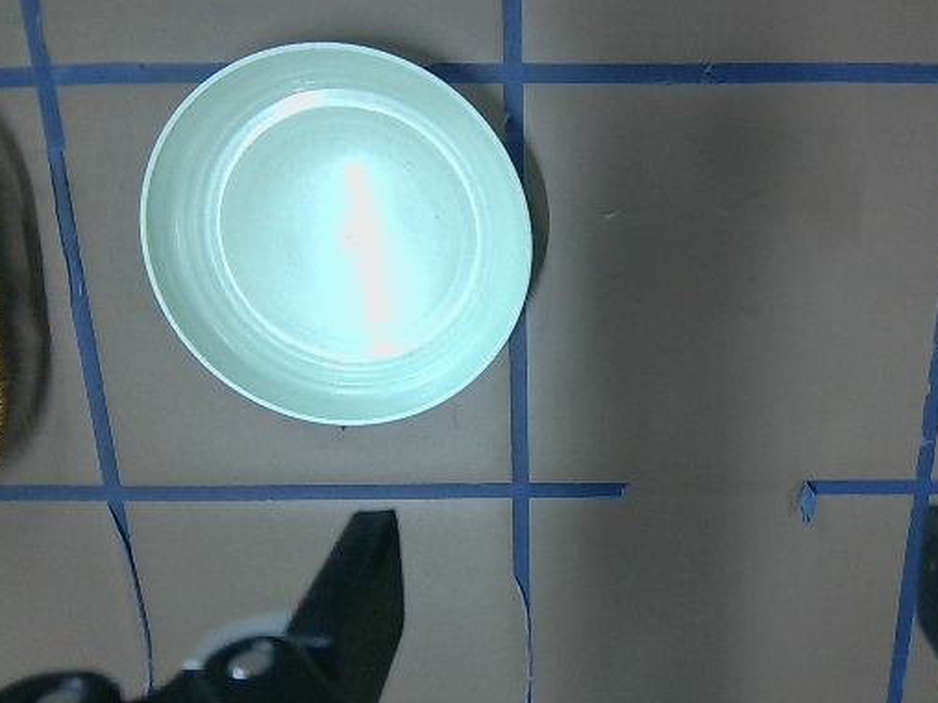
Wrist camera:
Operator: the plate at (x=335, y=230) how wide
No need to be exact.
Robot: about 196 millimetres
